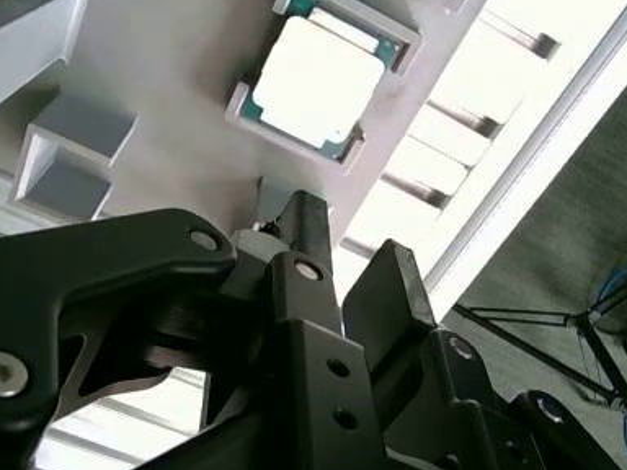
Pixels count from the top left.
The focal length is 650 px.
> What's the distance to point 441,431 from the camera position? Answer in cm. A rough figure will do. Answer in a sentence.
Along the camera's viewing axis, point 441,431 is 10 cm out.
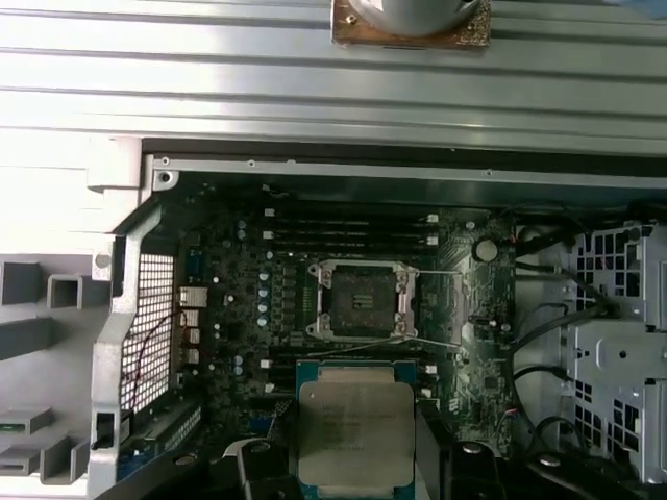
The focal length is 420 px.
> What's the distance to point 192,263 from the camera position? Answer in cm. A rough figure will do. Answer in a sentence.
Along the camera's viewing axis, point 192,263 is 37 cm out.
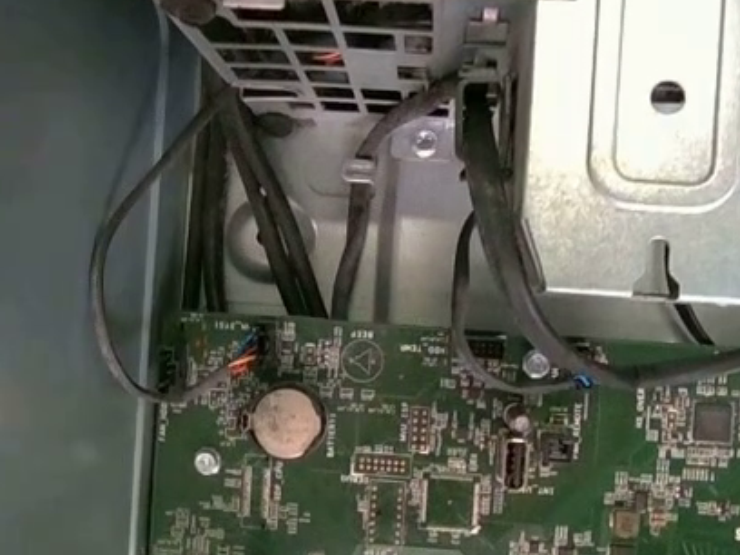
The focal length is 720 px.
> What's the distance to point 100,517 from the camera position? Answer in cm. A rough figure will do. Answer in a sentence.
Along the camera's viewing axis, point 100,517 is 19 cm out.
